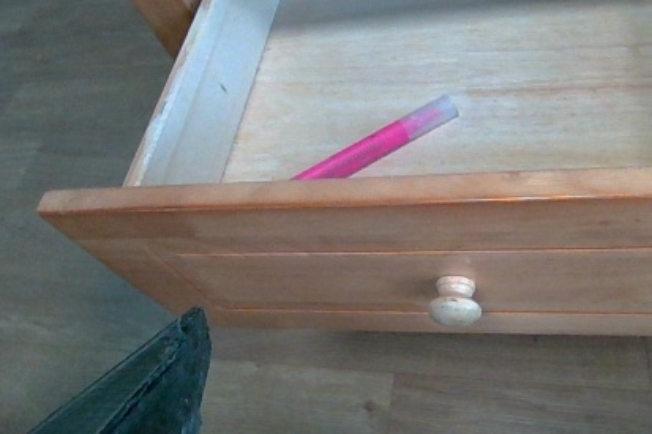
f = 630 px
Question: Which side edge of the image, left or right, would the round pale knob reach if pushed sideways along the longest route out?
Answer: left

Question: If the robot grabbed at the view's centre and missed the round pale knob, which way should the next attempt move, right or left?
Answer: right

